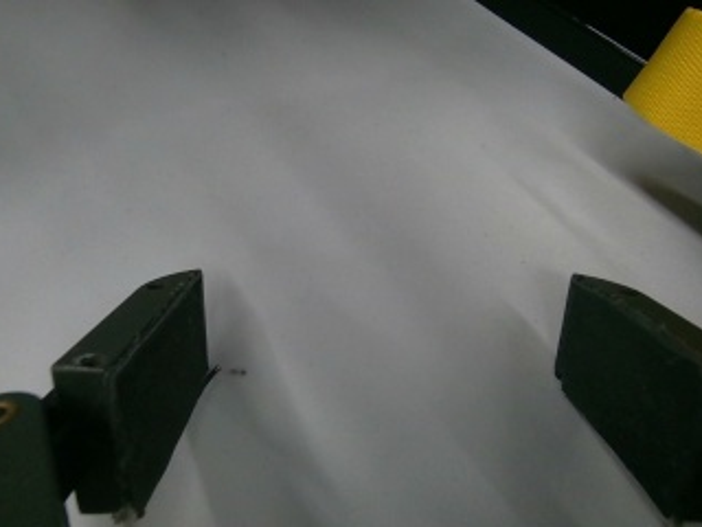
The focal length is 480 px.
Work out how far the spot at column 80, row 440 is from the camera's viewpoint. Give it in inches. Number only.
2.3
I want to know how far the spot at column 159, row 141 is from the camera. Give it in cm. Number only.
13.3
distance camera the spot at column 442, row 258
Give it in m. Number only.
0.117
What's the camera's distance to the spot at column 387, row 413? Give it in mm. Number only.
100
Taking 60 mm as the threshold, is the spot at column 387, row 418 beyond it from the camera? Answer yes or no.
Yes.
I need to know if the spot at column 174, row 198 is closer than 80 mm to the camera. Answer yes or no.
No.
